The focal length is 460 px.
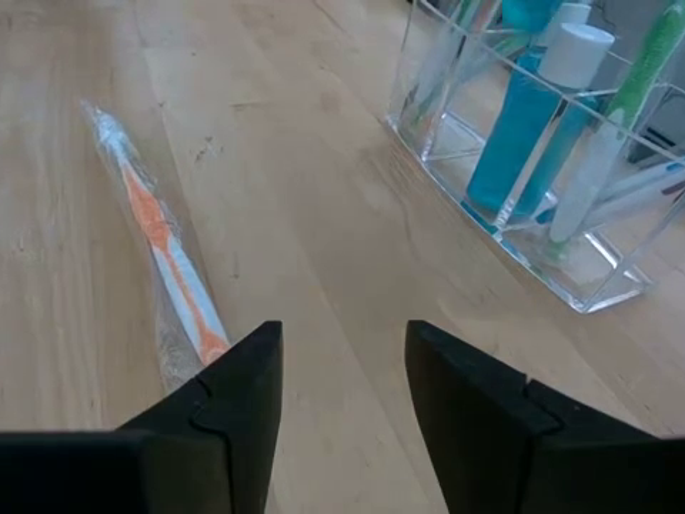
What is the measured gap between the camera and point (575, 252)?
0.833 ft

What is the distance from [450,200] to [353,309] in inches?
4.12

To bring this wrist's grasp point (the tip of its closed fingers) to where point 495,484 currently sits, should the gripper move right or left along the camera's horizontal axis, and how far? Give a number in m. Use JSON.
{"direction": "right", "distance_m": 0.022}

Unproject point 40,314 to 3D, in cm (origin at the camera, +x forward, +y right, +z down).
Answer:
(16.9, -11.8, 2.3)

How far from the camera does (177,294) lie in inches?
7.20

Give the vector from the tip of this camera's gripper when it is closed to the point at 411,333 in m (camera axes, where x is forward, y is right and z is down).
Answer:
(-0.005, 0.015, -0.002)

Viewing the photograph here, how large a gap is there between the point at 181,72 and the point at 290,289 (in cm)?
21.7

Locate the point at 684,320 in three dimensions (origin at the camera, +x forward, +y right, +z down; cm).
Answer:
(23.2, 16.0, 3.0)

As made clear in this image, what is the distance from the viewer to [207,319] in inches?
6.93

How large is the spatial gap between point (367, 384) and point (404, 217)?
0.346ft

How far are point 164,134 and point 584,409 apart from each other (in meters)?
0.26

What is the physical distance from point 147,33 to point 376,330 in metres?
0.33

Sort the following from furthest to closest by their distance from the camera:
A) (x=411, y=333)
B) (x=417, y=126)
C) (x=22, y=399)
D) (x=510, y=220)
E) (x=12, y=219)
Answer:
1. (x=417, y=126)
2. (x=510, y=220)
3. (x=12, y=219)
4. (x=22, y=399)
5. (x=411, y=333)

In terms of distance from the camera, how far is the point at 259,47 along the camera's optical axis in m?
0.38

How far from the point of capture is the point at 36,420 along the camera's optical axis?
0.465ft

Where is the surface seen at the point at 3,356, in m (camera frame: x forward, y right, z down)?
(0.154, -0.122, 0.036)

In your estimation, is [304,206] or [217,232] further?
[304,206]

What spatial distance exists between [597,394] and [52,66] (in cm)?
37.5

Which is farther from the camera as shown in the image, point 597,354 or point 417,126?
point 417,126

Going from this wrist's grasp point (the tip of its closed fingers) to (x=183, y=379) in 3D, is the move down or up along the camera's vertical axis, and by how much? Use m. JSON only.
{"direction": "down", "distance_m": 0.025}

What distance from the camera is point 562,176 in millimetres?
237

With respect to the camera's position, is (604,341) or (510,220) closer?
(604,341)

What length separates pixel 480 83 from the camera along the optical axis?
39.4 cm

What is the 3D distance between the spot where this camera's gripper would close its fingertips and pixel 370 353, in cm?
7.9

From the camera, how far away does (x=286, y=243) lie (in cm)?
22.1

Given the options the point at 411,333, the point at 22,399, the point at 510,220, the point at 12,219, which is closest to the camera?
the point at 411,333

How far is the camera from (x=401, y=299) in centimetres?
20.9
